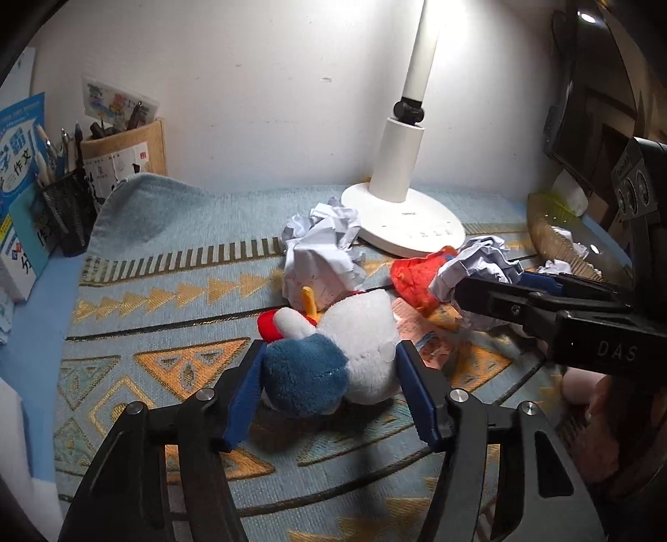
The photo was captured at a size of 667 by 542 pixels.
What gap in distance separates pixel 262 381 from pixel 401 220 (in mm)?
226

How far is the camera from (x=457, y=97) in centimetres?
28.7

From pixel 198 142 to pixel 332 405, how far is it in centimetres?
29.4

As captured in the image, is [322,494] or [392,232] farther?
[392,232]

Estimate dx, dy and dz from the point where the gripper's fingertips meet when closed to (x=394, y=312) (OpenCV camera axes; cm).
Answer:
(4.3, -1.2, 3.7)

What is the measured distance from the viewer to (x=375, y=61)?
23.0cm

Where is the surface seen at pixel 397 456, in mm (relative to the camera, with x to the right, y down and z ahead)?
(38, 100, 115)

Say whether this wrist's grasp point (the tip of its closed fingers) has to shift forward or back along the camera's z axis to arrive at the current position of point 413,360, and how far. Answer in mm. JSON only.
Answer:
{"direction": "back", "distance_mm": 34}

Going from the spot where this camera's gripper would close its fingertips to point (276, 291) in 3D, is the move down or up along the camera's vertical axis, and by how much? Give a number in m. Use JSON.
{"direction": "up", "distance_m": 0.025}

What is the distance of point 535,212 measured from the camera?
25.8cm

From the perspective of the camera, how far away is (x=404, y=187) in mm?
291

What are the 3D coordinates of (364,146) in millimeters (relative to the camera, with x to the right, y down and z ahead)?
(46, -180, 314)

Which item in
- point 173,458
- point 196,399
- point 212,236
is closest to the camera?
point 196,399

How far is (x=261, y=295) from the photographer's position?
188 mm

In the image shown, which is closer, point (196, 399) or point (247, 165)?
point (196, 399)

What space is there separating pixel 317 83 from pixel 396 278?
0.24 meters

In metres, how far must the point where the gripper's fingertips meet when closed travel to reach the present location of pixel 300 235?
0.08

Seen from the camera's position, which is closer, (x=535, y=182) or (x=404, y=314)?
(x=404, y=314)

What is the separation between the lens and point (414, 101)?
0.727 feet

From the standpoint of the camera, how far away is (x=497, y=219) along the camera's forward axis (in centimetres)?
37.5

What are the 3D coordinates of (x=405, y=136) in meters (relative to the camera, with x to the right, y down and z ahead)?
(0.083, -0.156, 0.242)

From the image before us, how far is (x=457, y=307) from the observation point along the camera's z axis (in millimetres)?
140

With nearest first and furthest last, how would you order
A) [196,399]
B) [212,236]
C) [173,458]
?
[196,399] → [173,458] → [212,236]

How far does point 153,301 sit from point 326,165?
262 mm

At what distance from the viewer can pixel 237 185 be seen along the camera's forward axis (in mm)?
292

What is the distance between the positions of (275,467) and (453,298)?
0.14m

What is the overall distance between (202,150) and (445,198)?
0.37 meters
